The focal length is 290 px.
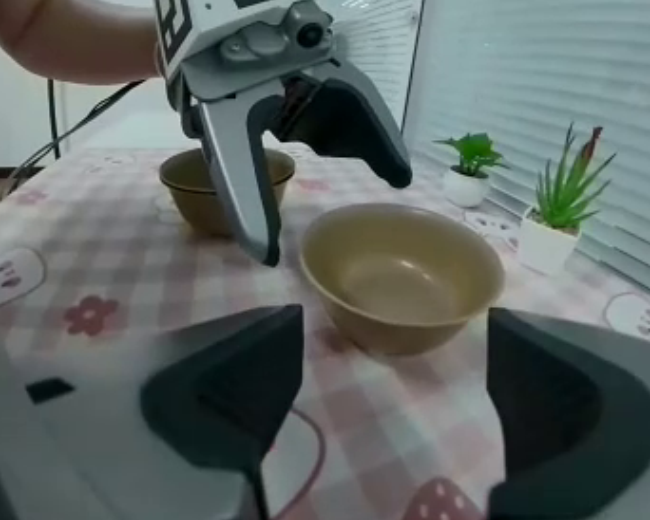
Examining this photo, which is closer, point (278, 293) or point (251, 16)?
point (251, 16)

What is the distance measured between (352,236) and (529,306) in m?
0.147

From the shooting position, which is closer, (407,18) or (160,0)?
(160,0)

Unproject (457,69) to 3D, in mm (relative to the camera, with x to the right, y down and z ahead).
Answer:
(220, -321, 380)

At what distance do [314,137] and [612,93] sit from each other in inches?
12.97

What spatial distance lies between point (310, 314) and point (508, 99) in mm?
387

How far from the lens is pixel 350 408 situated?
142 mm

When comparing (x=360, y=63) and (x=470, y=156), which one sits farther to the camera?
(x=360, y=63)

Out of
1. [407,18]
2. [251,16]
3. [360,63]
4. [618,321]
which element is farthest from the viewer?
[360,63]

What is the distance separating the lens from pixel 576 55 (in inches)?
7.58

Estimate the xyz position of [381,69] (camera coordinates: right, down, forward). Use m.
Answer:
(0.127, -0.480, 0.609)

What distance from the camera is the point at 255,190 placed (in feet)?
0.481

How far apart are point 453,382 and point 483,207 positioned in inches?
10.61

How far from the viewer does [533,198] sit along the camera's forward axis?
31.5 cm

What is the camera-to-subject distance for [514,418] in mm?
77

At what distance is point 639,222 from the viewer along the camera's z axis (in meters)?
0.192

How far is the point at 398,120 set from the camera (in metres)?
0.552

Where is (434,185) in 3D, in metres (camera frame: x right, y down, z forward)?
(0.163, -0.108, 0.399)

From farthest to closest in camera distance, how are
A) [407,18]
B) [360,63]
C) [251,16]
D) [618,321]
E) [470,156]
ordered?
1. [360,63]
2. [407,18]
3. [470,156]
4. [618,321]
5. [251,16]

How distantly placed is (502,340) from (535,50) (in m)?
0.399

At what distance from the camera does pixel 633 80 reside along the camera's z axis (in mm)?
145

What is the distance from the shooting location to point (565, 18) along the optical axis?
18.3cm
